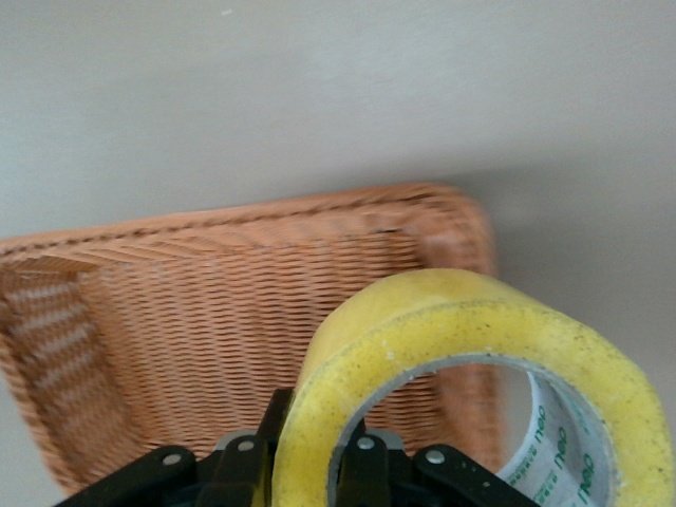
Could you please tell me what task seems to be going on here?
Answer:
Moving a tape roll, likely to or from a basket
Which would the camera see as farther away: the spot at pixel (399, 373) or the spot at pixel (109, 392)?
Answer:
the spot at pixel (109, 392)
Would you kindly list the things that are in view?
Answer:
In view are a roll of yellow tape, a brown woven basket, a black gripper and a light grey surface.
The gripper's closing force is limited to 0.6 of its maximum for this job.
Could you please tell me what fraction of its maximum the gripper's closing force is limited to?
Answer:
The closing force is limited to 0.6 of its maximum.
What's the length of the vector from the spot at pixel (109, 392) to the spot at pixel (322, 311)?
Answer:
about 8.1 inches
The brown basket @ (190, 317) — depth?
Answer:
about 12.7 inches
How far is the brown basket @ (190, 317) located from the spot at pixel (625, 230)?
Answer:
about 12.4 inches
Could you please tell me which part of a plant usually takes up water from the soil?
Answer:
The roots
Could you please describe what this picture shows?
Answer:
A black gripper holds a roll of yellow tape in front of a brown woven basket on a plain light grey surface.
